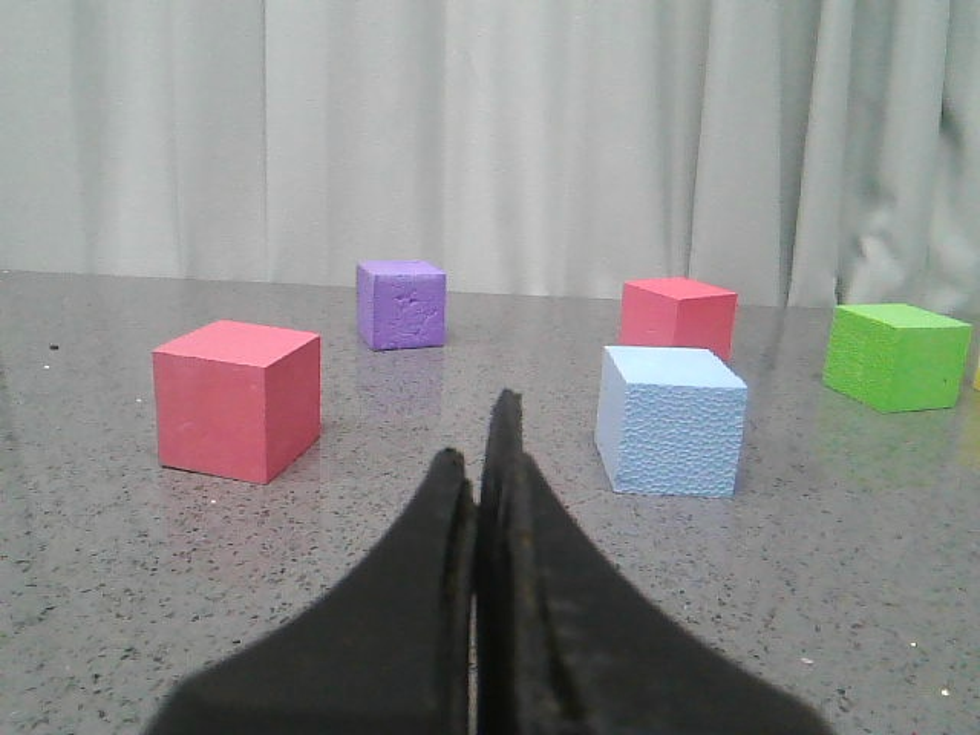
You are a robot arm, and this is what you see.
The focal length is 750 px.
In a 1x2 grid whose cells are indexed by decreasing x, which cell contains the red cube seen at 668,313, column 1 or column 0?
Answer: column 0
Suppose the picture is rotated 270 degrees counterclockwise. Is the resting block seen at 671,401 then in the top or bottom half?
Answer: bottom
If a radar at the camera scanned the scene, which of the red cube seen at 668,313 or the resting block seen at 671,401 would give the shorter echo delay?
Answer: the resting block
